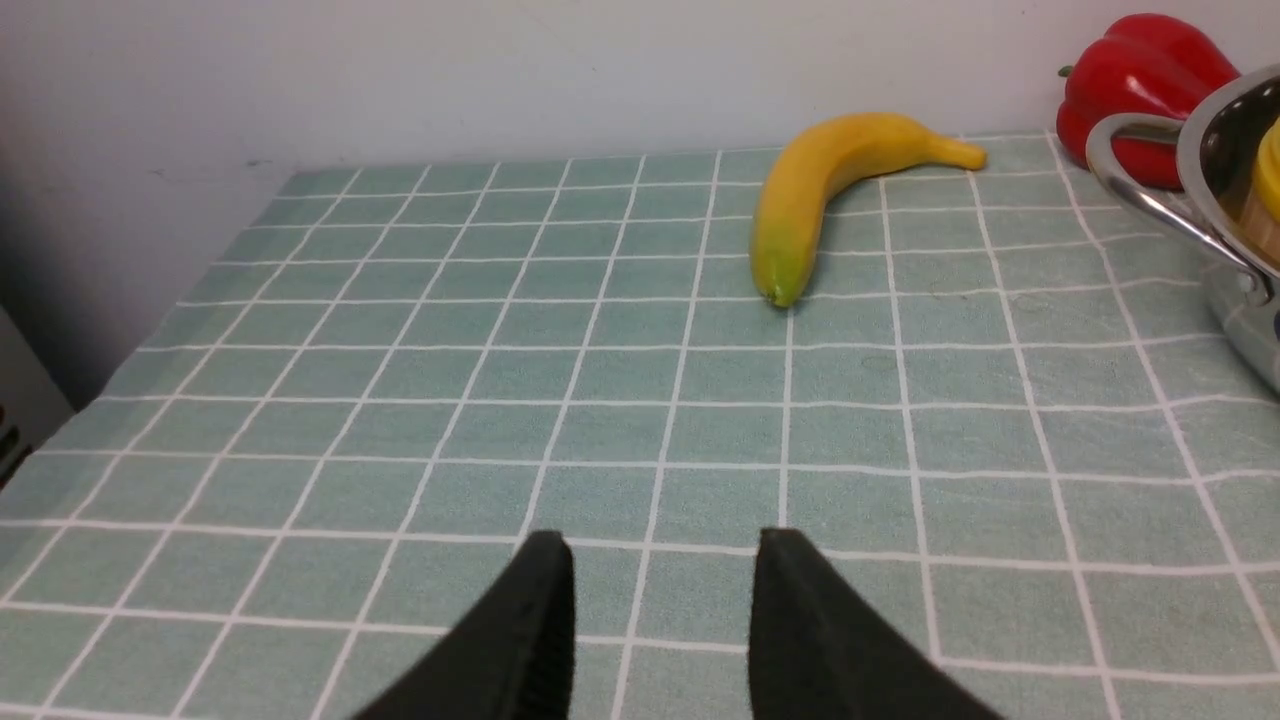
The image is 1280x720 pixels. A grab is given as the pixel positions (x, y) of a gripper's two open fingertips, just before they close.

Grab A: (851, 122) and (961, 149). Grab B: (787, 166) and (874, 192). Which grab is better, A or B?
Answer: B

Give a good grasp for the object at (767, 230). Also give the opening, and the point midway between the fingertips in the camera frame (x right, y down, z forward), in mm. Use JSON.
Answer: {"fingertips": [[761, 173], [876, 210]], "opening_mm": 74, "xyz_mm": [92, -96, 480]}

